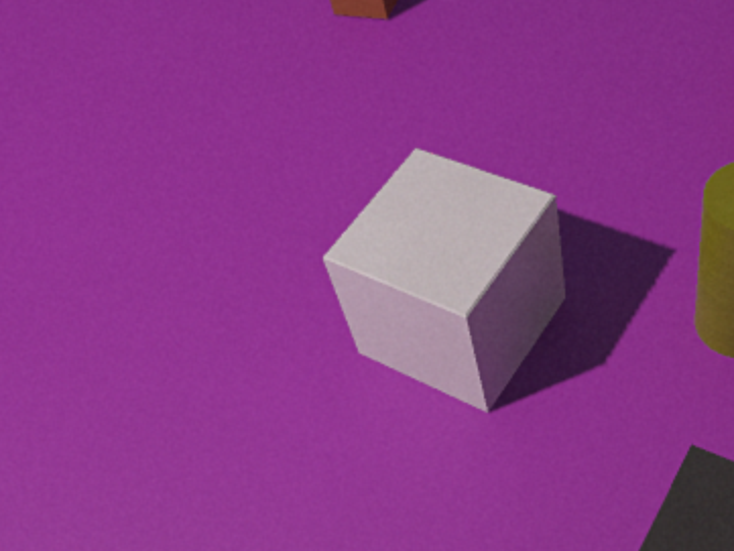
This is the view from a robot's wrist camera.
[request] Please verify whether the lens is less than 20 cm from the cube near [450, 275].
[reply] nope
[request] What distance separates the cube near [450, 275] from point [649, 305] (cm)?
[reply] about 7.5 cm
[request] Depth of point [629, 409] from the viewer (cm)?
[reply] about 27.8 cm
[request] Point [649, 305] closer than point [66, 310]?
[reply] yep
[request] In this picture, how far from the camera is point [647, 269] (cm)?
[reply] about 30.8 cm
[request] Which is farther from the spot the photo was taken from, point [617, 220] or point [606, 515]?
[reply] point [617, 220]
